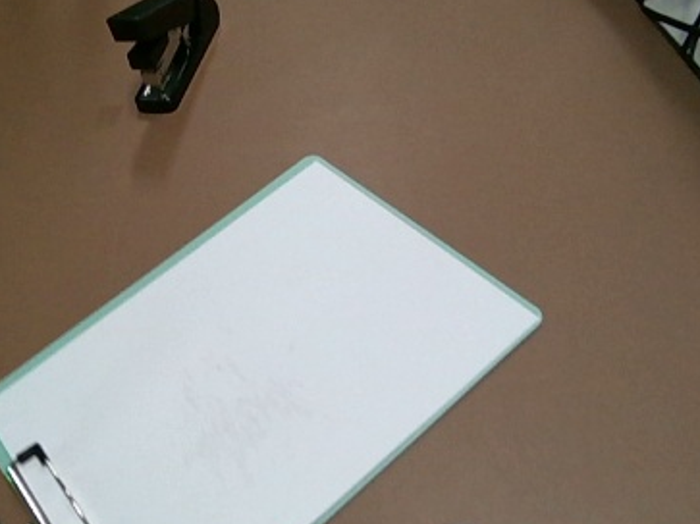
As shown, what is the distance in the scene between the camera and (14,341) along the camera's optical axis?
505mm

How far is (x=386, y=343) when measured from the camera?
465 millimetres

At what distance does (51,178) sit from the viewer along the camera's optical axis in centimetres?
60.7

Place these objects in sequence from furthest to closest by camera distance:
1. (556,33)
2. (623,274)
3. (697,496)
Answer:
(556,33) > (623,274) > (697,496)

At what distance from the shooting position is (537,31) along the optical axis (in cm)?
63.7

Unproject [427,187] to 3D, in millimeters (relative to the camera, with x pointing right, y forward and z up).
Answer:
(54, 544, 53)

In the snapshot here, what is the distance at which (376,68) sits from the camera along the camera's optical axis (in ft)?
2.084

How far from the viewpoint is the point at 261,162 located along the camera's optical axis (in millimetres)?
583

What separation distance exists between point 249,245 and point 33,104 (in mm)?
299

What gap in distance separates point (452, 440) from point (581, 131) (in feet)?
0.857

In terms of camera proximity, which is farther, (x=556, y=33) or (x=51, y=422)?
(x=556, y=33)

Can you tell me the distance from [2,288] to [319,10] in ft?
1.246

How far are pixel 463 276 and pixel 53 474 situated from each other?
28.3 centimetres

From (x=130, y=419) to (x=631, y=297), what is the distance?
316mm

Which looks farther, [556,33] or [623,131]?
[556,33]

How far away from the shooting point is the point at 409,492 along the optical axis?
16.03 inches

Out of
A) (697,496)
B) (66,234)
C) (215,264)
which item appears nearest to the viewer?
(697,496)

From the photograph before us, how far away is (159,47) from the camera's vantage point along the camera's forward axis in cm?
62.1

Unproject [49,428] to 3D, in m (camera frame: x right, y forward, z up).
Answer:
(-0.191, 0.455, -0.106)

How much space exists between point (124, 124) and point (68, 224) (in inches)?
4.55

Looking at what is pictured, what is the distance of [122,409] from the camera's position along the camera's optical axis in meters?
0.458

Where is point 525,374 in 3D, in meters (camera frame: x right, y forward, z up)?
(0.101, 0.443, -0.066)

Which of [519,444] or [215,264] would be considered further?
[215,264]
